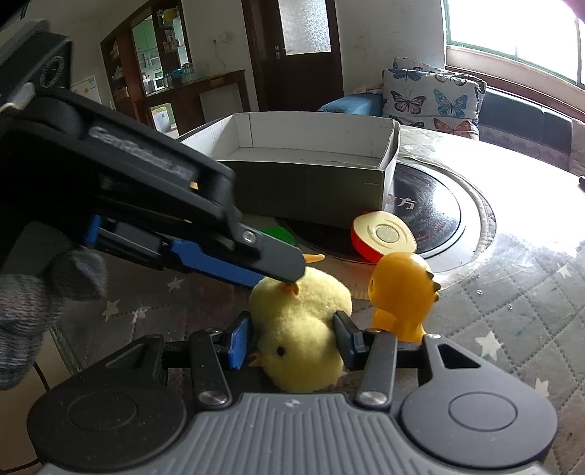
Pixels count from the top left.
As the crow flies, the surface at column 506, row 185 to the surface at column 440, row 116 is 124.1 centimetres.
Measured from the camera, the closer of the surface at column 426, row 328 and the surface at column 255, row 48 is the surface at column 426, row 328.
Comparing the surface at column 165, row 336 with the surface at column 281, row 117, the object at greater depth is the surface at column 281, row 117.
The camera sees the surface at column 142, row 62 at a depth of 303.2 centimetres.
Straight-line distance, the surface at column 281, row 117 to the surface at column 165, row 336: 36.6 centimetres.
